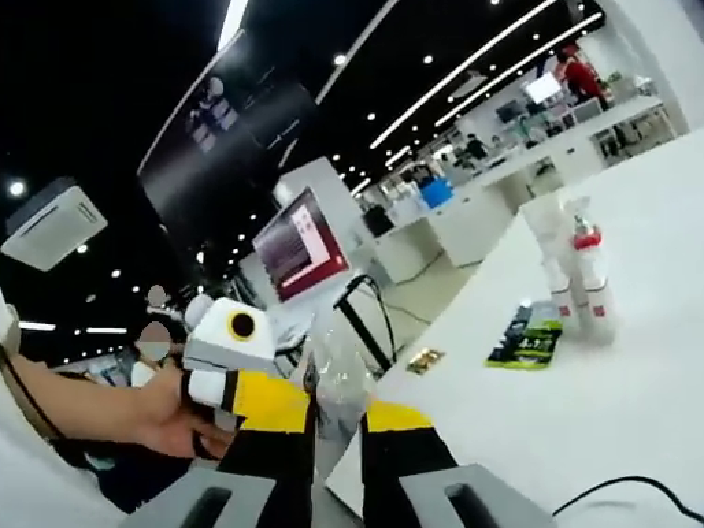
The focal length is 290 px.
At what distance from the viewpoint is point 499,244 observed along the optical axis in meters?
0.81

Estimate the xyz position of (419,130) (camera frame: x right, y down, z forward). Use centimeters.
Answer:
(130.0, -252.3, 497.4)

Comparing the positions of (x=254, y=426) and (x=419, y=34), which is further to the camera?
(x=419, y=34)

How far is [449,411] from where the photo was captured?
340 mm

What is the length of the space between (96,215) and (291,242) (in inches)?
96.55

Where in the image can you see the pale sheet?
(336, 357)

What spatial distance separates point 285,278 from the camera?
82.5 centimetres

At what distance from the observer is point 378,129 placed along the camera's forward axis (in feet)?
16.22

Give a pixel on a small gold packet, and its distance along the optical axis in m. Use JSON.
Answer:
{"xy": [425, 359], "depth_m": 0.508}

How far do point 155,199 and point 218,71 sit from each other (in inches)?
17.82

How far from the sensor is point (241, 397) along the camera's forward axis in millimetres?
132

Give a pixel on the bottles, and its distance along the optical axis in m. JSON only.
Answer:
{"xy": [580, 283], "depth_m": 0.268}

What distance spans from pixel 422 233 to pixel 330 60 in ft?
8.20

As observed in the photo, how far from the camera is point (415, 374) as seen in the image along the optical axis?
1.581 feet

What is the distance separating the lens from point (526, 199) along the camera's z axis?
2907 mm

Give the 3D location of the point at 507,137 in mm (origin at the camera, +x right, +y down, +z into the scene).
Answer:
(2920, -2377, 4489)

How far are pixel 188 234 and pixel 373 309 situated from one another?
1614 mm

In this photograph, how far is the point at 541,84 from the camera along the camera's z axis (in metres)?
3.15

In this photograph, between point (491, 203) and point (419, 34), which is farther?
point (419, 34)

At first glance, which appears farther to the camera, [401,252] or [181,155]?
[401,252]
